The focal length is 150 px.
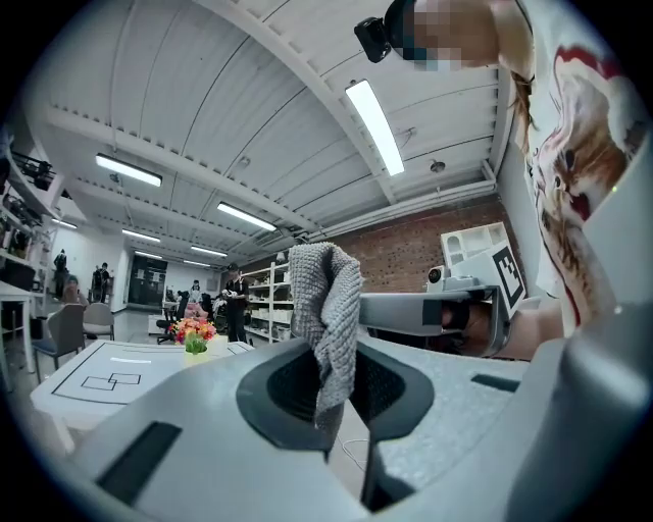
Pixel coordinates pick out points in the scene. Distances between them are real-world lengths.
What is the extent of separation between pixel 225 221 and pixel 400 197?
13.556 ft

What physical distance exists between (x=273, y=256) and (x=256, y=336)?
254.4cm

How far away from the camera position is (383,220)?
288.8cm

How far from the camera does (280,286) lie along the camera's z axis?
388.6 cm

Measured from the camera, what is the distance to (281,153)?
1.84 m

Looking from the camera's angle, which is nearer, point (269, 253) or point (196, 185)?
point (196, 185)

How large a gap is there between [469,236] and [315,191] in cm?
268.4

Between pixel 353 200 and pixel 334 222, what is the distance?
0.98 meters

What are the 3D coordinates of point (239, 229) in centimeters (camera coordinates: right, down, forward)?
(-253.3, -81.0, 399.6)

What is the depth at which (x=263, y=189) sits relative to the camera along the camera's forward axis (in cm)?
252.0

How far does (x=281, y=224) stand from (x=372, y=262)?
8.033ft

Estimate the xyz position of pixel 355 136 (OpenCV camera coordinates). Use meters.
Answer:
(0.307, -1.379, 1.454)

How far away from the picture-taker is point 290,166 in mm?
2090

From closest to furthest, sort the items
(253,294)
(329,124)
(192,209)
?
(329,124)
(192,209)
(253,294)

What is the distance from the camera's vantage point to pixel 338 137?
1639 mm

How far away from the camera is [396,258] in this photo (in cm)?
273.7

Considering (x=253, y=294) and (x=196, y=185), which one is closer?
(x=196, y=185)

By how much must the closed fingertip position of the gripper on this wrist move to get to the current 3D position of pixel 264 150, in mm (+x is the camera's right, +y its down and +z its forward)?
(-870, -1523, 1645)

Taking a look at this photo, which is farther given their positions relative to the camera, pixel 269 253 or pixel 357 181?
pixel 269 253

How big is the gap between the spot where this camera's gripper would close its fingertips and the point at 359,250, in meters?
3.19

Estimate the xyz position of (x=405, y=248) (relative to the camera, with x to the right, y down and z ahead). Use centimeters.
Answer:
(143.0, -18.6, 267.4)

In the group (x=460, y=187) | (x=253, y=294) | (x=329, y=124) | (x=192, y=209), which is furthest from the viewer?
(x=253, y=294)

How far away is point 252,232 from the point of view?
13.877 ft

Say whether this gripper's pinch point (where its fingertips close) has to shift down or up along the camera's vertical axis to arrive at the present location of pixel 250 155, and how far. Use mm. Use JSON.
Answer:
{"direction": "up", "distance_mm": 1504}

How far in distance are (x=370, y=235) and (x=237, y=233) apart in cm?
368.6

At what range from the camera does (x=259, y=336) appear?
3.81 metres

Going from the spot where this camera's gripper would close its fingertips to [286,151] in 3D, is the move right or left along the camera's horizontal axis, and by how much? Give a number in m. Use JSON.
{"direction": "left", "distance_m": 0.580}
